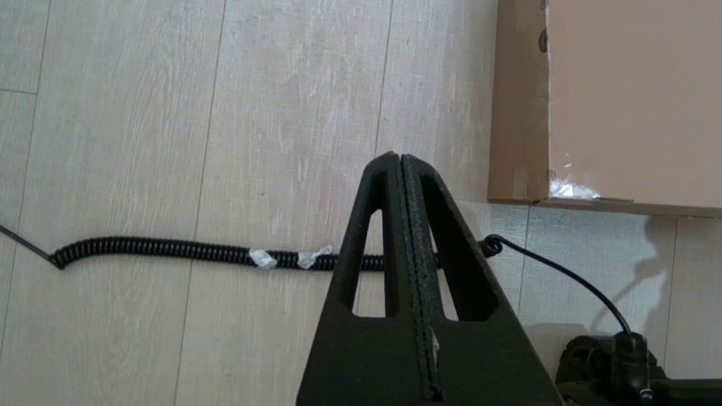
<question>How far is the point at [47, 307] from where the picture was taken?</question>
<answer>0.588m</answer>
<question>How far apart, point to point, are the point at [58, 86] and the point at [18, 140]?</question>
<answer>0.081m</answer>
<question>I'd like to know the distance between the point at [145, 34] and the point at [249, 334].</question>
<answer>0.390m</answer>
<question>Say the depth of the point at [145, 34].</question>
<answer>0.596m</answer>
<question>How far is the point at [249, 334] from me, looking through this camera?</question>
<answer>0.605m</answer>
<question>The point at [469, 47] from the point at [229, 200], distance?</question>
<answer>0.358m</answer>
